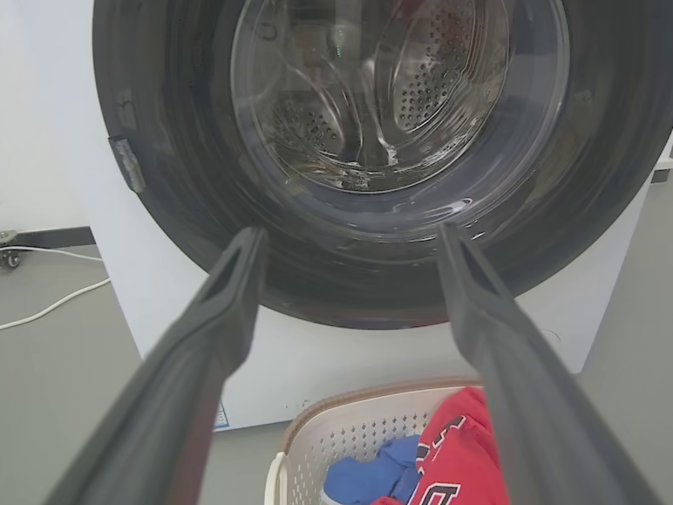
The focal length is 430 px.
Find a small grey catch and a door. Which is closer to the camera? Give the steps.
Small grey catch: pixel (127, 163), depth ≈ 34.3 cm
Door: pixel (396, 63), depth ≈ 41.9 cm
Depths: 34.3 < 41.9
Answer: small grey catch
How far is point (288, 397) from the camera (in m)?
0.571
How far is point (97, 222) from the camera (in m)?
0.405
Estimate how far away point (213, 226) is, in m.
0.394
